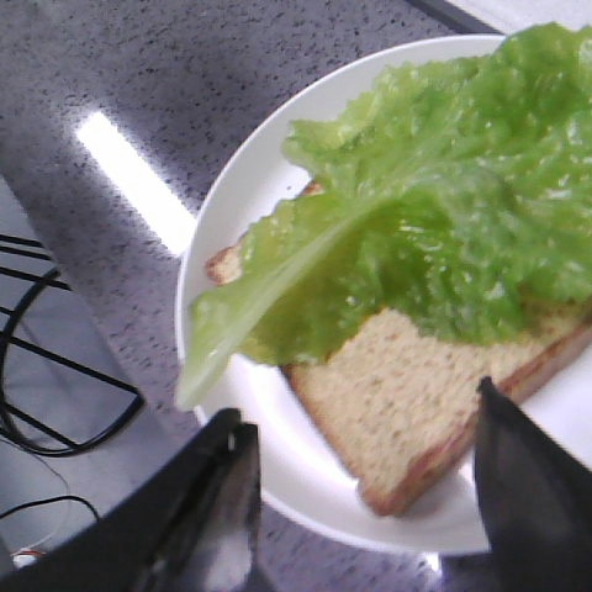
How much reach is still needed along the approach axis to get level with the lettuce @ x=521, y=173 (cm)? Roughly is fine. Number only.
8

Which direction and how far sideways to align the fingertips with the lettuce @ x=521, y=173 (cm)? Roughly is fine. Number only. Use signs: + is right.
5

